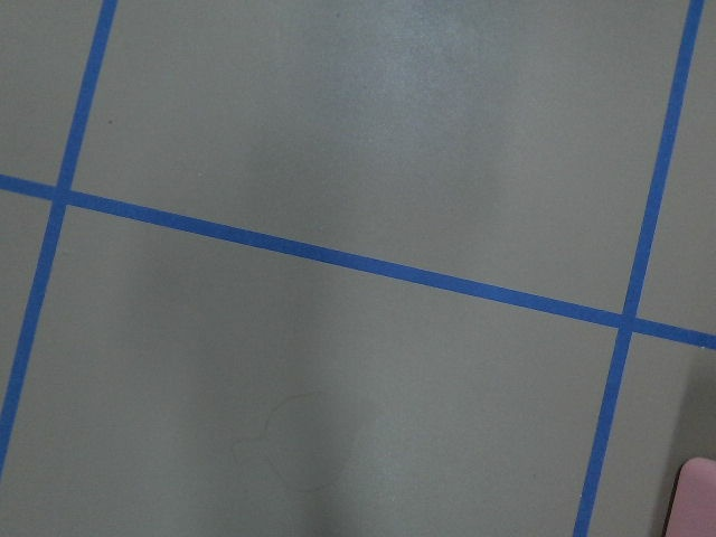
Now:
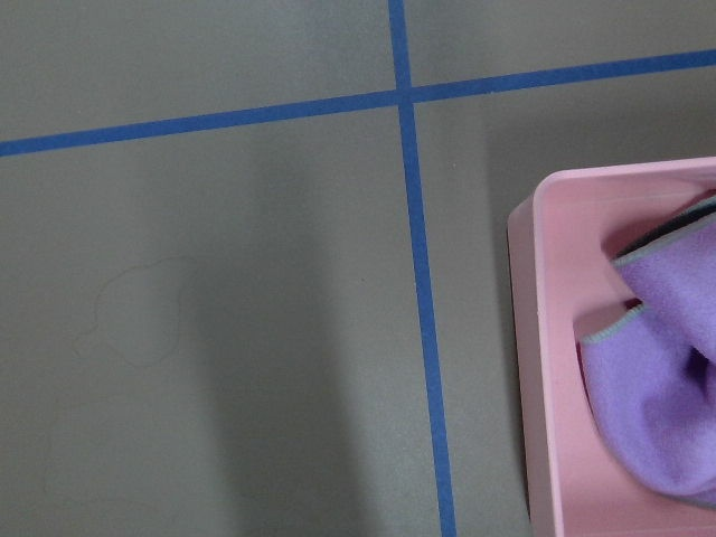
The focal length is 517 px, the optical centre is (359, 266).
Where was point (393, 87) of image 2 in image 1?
[618, 311]
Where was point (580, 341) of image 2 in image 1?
out of view
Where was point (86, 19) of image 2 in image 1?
[358, 141]
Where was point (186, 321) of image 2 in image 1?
[351, 458]
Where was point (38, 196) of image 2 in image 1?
[248, 288]
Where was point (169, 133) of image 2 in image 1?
[399, 276]
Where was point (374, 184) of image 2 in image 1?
[574, 391]
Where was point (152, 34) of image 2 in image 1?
[416, 179]
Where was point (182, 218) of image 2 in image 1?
[383, 360]
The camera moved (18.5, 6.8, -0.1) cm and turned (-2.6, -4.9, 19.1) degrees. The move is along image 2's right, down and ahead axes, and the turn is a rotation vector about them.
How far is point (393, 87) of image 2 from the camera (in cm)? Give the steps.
In image 1: (618, 311)
Lens distortion: small
With the camera's turn undone = (618, 311) rotated by (2.6, 4.9, -19.1) degrees = (672, 190)
Disparity in x = 672 - 393 = 279 px
Pixels from centre = 672 - 359 = 313 px
Depth = (focal length * move right - pixels from centre * move ahead) / disparity = (517 * 18.5 - 313 * (-0.1)) / 279 = (9564.5 - (-31.3)) / 279 = 9595.8 / 279 = 34.4 cm
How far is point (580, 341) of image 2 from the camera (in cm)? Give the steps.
In image 1: out of view, so can't triangulate
Depth: about 32.8 cm
